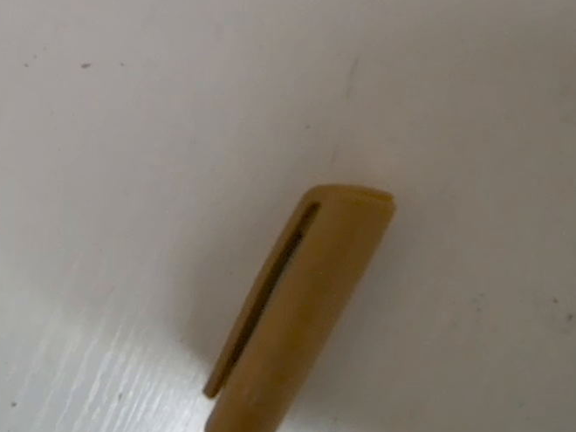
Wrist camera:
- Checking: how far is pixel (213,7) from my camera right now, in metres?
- 0.120m
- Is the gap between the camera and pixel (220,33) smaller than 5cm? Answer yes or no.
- no
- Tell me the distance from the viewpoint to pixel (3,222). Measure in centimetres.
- 13.1cm
